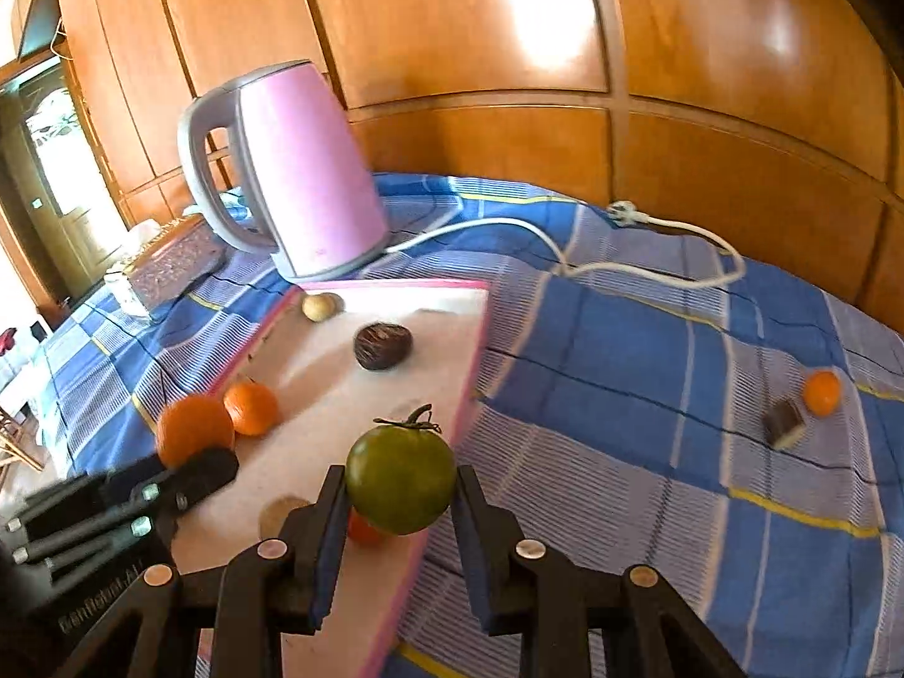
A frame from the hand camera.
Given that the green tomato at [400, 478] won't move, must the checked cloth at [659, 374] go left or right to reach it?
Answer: Left.
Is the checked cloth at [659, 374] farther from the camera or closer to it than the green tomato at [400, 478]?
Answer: Farther.
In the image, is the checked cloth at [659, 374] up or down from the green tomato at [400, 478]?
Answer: Up.
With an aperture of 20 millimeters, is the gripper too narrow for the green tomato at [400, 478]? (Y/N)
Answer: Y.
